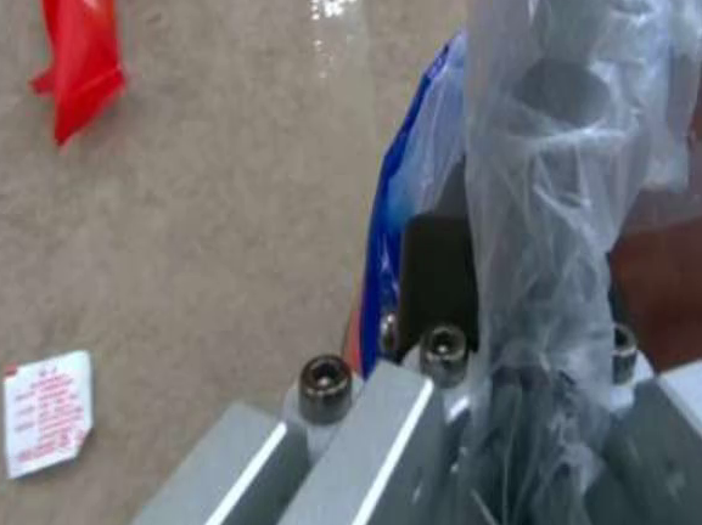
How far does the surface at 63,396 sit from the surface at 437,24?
about 330 mm
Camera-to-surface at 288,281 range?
about 420 mm
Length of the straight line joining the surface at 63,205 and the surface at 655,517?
about 417 mm
